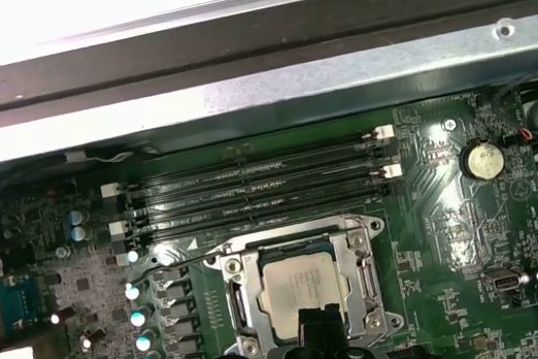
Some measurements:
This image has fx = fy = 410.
> After rotating the image 180 degrees, would the cpu be shown lower than the coin battery at column 481, row 161? Format: JSON
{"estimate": "no"}
> When the cpu and the coin battery at column 481, row 161 are slid together sideways, which edge of the cpu makes contact, left or right? Format: JSON
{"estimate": "right"}
> A sideways reach starts at the coin battery at column 481, row 161 and ends at the cpu. Which image direction is that, left or right? Format: JSON
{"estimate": "left"}
